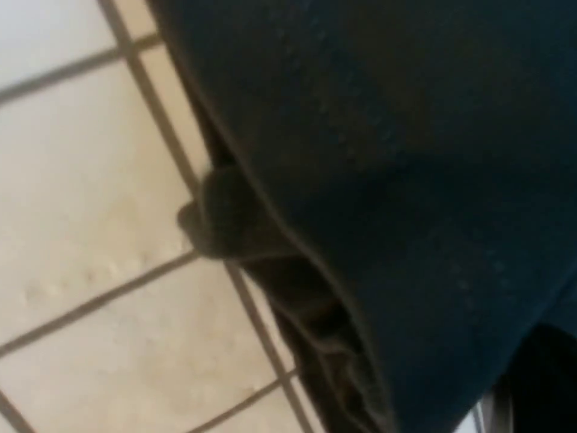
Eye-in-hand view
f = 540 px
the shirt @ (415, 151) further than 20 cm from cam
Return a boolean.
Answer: False
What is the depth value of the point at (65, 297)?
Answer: 9.9 cm
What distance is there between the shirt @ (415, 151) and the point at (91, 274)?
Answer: 6.3 cm
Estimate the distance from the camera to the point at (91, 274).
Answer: 9.9 cm
